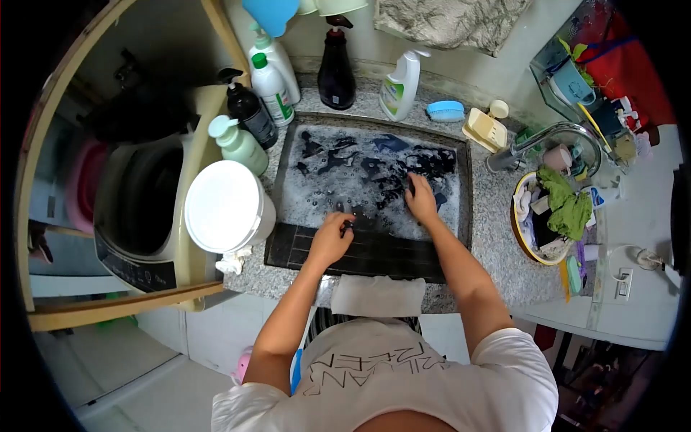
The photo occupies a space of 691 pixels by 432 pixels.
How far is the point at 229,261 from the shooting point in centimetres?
46.0

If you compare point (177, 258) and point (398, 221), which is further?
point (398, 221)

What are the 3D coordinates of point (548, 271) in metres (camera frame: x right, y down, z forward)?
(0.658, 0.174, 0.505)

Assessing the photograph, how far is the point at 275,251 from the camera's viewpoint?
1.710 ft

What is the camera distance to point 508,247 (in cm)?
50.7

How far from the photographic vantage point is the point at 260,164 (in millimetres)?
467

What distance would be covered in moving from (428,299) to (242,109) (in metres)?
0.572

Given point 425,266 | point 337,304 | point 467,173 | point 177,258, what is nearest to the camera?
point 177,258

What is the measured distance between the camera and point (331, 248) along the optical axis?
16.07 inches

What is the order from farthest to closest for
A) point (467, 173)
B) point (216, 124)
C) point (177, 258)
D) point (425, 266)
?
1. point (425, 266)
2. point (467, 173)
3. point (177, 258)
4. point (216, 124)

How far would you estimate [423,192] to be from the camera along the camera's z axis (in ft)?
1.663

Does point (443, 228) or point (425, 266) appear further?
point (425, 266)

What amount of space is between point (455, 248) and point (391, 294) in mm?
175

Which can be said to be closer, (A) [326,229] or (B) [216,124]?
(B) [216,124]

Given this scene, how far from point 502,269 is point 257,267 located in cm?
63.5

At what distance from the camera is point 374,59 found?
1.394 ft

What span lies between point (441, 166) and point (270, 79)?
20.74 inches

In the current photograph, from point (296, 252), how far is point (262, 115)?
334 mm

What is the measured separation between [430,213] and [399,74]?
31.6cm

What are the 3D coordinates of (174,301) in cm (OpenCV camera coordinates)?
(-32.4, 15.0, 28.7)

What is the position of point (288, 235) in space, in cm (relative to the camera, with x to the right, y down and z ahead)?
(-16.1, 4.2, 55.0)

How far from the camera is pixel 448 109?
0.491m

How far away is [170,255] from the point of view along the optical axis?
34.3cm
